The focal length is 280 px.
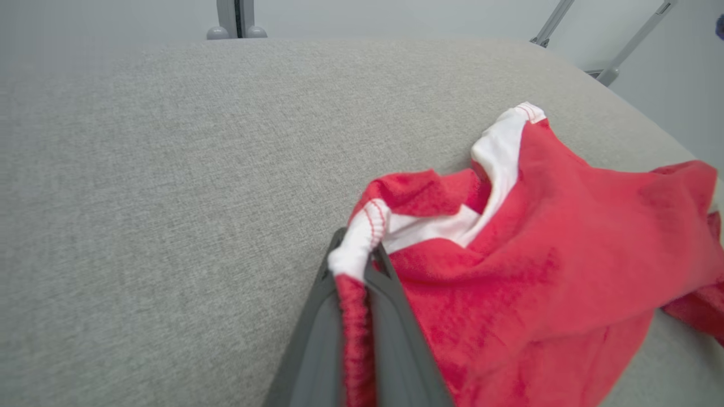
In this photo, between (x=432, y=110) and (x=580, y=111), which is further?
(x=580, y=111)

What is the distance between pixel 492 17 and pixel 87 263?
104.3cm

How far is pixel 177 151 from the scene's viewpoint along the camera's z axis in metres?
0.15

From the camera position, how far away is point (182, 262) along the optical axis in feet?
0.39

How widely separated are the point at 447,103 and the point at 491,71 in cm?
13.6

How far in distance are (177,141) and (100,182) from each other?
0.04 m

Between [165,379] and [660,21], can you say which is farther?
[660,21]

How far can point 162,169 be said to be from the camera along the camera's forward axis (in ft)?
0.47

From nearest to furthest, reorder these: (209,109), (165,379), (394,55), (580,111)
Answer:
(165,379)
(209,109)
(394,55)
(580,111)

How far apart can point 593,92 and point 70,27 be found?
78.9 centimetres

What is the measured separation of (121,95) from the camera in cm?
17.4

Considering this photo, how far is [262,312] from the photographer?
116 mm

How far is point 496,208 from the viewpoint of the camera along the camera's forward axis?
0.529ft

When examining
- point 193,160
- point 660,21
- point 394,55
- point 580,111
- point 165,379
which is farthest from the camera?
point 660,21

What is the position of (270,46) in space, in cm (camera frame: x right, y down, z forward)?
(-8.6, -16.1, 25.9)

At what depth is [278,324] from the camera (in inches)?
4.52

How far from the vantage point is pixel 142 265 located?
115 millimetres

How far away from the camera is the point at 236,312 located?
113 mm

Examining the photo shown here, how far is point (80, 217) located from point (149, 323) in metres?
0.06

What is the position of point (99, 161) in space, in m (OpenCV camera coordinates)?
(-0.136, -0.028, 0.139)

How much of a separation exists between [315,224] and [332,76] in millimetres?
157

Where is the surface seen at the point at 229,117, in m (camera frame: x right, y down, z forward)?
(-0.085, -0.064, 0.178)
